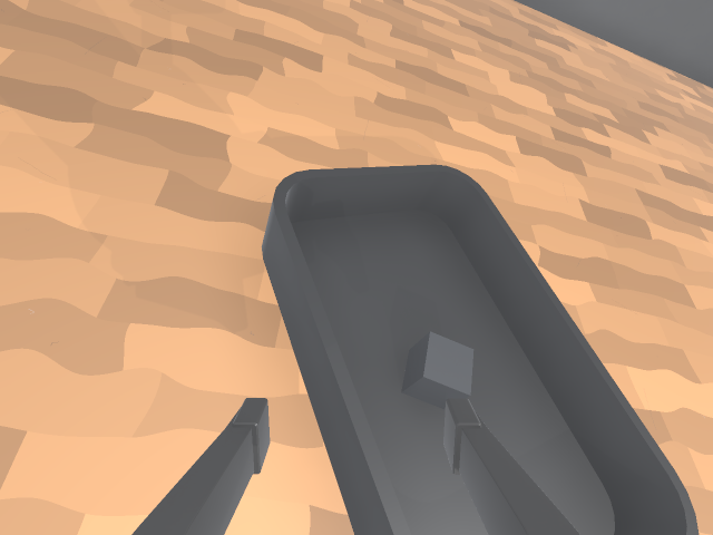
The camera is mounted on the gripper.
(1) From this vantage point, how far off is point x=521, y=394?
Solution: 23.5 cm from the camera.
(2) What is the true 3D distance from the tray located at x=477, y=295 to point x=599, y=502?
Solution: Roughly 12.9 cm.
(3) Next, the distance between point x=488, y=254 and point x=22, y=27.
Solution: Around 34.9 cm.
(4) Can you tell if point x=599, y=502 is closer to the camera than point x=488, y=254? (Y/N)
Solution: Y
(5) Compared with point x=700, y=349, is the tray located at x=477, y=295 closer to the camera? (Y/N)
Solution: Y
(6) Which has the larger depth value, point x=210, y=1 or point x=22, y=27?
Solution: Point x=210, y=1 is further.
